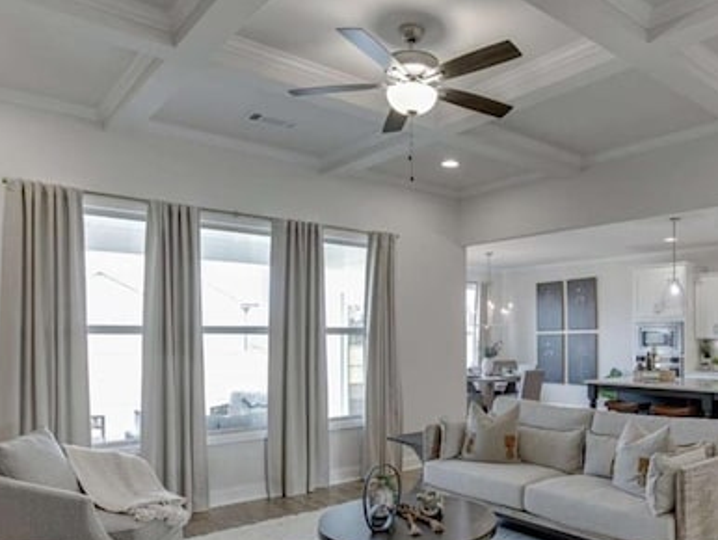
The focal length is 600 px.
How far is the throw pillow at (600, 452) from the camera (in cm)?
419.5
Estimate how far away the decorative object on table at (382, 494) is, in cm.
307.2
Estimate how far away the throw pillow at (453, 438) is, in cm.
481.2
